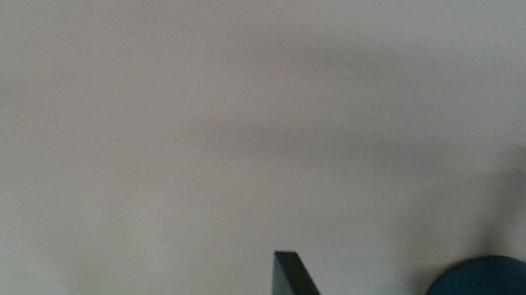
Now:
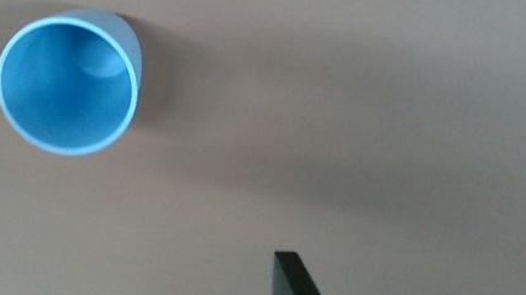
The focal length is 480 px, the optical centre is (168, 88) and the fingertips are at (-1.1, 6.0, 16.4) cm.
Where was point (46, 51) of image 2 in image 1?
out of view
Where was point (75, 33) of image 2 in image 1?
out of view
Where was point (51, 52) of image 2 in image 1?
out of view
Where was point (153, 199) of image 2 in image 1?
[110, 46]
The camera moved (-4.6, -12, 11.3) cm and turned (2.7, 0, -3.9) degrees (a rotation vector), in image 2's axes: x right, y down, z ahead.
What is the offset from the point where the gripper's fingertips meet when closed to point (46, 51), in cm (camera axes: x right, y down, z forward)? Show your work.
In image 1: out of view, so can't triangulate
Estimated depth ~ 32.0 cm
Right of the camera = (x - centre x) * depth / focal length = (46 - 168) * 32.0 / 480 = -8.1 cm
Down from the camera = (y - centre y) * depth / focal length = (51 - 88) * 32.0 / 480 = -2.5 cm
Offset = (right, down, depth) - fingertips = (-8.1, -2.5, 32.0) - (-1.1, 6.0, 16.4) = (-7.0, -8.5, 15.6) cm
If I closed now, would that point be between the fingertips? no
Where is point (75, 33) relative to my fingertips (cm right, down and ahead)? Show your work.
In image 1: out of view, so can't triangulate
Estimated depth ~ 35.4 cm
Right of the camera = (x - centre x) * depth / focal length = (75 - 168) * 35.4 / 480 = -6.9 cm
Down from the camera = (y - centre y) * depth / focal length = (33 - 88) * 35.4 / 480 = -4.1 cm
Offset = (right, down, depth) - fingertips = (-6.9, -4.1, 35.4) - (-1.1, 6.0, 16.4) = (-5.8, -10.1, 19.0) cm
If I closed now, would that point be between the fingertips? no
